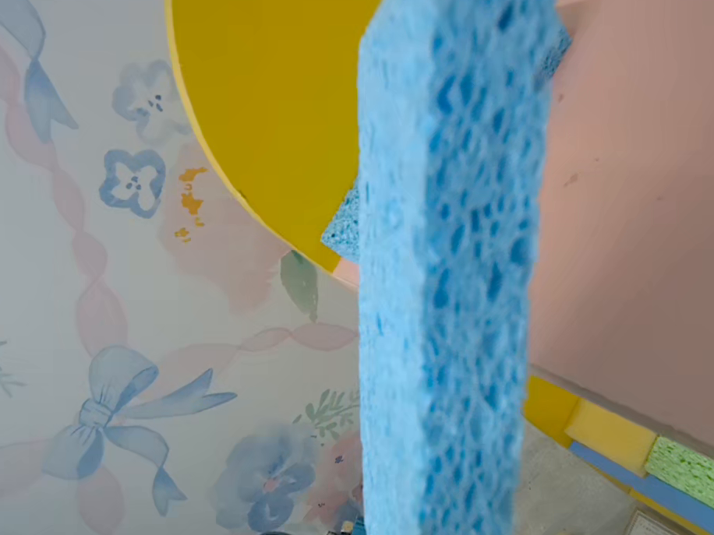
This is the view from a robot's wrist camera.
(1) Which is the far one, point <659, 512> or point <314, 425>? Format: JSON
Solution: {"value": "point <314, 425>"}
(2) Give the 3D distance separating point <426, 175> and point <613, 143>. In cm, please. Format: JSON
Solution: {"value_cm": 14.1}
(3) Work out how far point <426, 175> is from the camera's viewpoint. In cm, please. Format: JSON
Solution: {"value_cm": 6.5}
